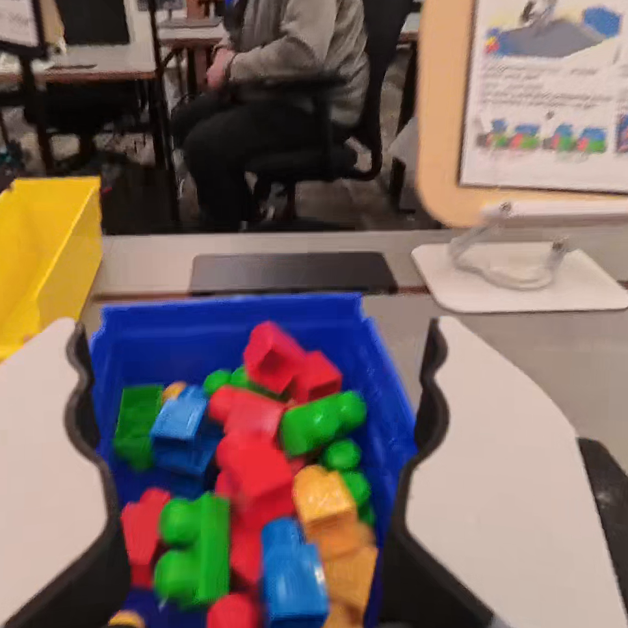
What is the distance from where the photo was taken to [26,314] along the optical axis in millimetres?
573

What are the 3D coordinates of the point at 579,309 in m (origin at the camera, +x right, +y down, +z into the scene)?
(0.295, 0.000, 0.629)

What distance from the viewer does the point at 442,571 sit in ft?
0.216

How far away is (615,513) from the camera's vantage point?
77 mm

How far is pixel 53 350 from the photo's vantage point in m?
0.103

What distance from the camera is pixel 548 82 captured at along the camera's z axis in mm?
536

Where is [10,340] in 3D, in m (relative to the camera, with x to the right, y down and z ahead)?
(-0.326, 0.031, 0.527)

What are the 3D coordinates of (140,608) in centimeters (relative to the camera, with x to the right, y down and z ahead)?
(-11.0, 18.6, 30.4)

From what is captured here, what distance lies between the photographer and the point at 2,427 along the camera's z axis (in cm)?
8.2

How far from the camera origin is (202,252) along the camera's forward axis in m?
0.716

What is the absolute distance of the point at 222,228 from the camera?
1930mm

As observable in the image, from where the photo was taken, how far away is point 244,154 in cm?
166.8
